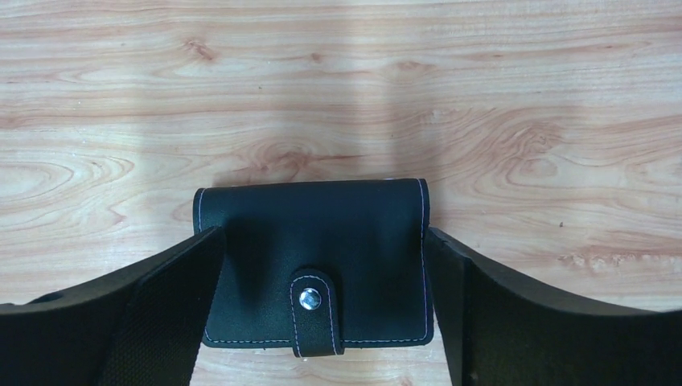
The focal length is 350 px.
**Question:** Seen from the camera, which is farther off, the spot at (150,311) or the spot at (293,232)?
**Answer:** The spot at (293,232)

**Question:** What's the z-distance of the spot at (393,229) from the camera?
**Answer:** About 14.7 centimeters

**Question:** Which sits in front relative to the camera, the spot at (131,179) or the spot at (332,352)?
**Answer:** The spot at (332,352)

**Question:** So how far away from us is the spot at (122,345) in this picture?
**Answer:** About 7.7 centimeters

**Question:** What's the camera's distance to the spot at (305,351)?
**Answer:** About 14.7 centimeters

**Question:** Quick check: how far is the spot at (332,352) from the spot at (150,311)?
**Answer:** About 8.4 centimeters

